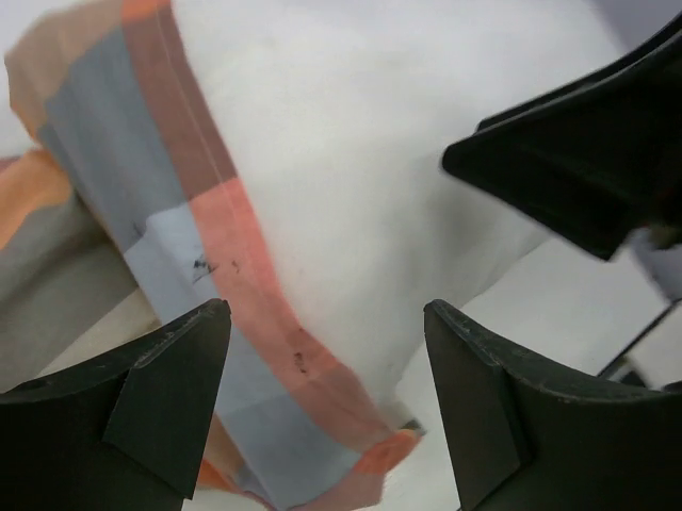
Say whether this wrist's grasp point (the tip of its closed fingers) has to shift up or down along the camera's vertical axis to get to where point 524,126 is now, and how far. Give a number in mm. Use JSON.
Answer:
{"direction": "up", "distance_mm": 70}

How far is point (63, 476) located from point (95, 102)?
21.5 centimetres

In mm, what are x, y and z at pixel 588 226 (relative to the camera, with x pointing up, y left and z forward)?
(14, -97, 163)

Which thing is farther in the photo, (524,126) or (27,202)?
(27,202)

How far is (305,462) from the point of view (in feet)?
0.702

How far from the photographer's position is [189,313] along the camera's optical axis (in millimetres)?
128

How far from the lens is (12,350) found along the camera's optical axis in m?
0.272

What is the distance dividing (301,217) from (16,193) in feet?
0.598

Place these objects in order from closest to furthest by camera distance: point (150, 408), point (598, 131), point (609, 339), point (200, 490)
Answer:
point (150, 408) → point (598, 131) → point (200, 490) → point (609, 339)

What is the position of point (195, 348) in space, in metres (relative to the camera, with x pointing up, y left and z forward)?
(-0.024, 0.041, 0.116)

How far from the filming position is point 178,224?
21.0cm

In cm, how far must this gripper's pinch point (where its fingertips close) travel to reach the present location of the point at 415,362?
28.8

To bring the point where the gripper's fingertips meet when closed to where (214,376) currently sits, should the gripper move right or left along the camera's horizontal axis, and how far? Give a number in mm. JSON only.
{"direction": "left", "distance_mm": 36}

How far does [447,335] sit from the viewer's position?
12.0 centimetres

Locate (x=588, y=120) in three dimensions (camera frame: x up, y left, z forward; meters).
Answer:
(0.052, -0.090, 0.152)

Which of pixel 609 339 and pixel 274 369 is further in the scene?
pixel 609 339

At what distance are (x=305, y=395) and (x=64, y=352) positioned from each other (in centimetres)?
18.7

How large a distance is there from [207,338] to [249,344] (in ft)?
0.251

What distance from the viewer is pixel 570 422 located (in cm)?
5.5

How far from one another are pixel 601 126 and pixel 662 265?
0.570 meters

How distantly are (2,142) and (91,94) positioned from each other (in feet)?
0.651

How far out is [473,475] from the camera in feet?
0.322

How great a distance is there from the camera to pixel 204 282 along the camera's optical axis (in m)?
0.203

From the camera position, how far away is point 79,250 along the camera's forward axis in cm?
28.8

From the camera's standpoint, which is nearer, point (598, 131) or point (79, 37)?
point (598, 131)

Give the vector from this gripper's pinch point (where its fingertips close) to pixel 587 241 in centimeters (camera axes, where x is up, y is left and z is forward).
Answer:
(2.4, -10.3, 1.5)

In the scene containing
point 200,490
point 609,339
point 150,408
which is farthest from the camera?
point 609,339
